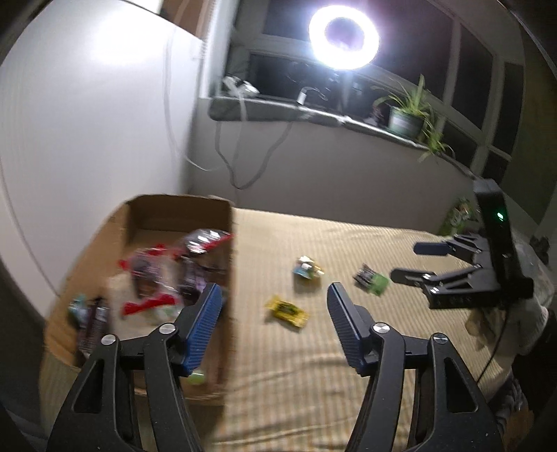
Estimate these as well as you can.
Query: Find a cardboard box. Give the pixel, then the depth in cm. Don't guess: give "null" if it isn't shown.
Result: (222, 222), 32 centimeters
